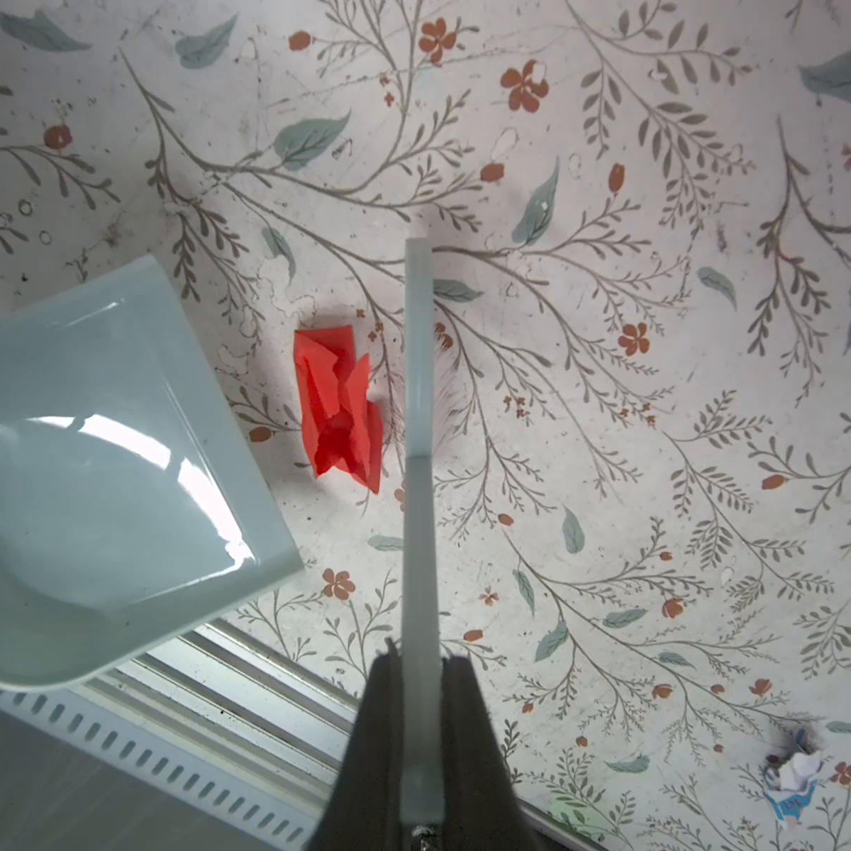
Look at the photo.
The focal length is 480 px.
Operator: Which of the dustpan or the white scrap @ [796, 781] survives longer if the picture is cropped downward from its top?
Options: the white scrap | the dustpan
Robot: the white scrap
Operator: If a lamp at the camera lit two equally pale objects, which would get more light, the dustpan or the white scrap @ [796, 781]?
Options: the white scrap | the dustpan
Robot: the dustpan
Operator: Would choosing the red scrap @ [338, 405] be an error if the request was for whichever of the red scrap @ [338, 405] and the white scrap @ [796, 781] is further right in the image?
Options: yes | no
Robot: yes
Operator: A shout from the camera bounces off each object. Which of the dustpan or the white scrap @ [796, 781] sends its echo back slower?
Options: the white scrap | the dustpan
Robot: the white scrap
Operator: Cropping steadily from the left border, which object starts losing pixels first: the dustpan or the red scrap @ [338, 405]?
Options: the red scrap | the dustpan
Robot: the dustpan
Operator: To correct an aim that landed on the dustpan when the white scrap @ [796, 781] was the target, which way in the image should it move, right or left?
Options: left | right
Robot: right
